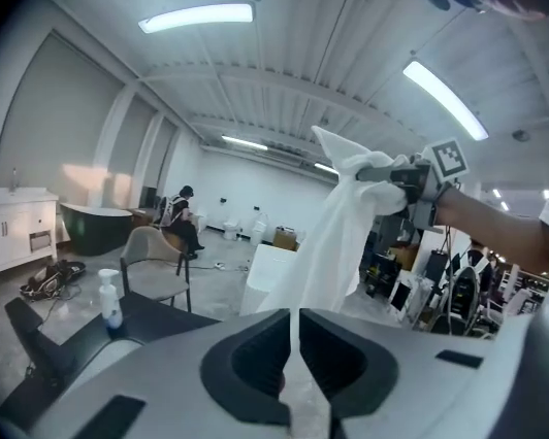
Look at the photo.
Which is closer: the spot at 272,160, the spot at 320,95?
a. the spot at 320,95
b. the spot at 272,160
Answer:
a.
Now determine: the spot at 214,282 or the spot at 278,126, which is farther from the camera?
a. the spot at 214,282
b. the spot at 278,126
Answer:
b.
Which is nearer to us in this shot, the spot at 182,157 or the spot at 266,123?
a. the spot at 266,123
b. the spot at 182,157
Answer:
a.
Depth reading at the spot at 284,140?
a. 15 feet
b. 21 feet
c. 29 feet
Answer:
a.
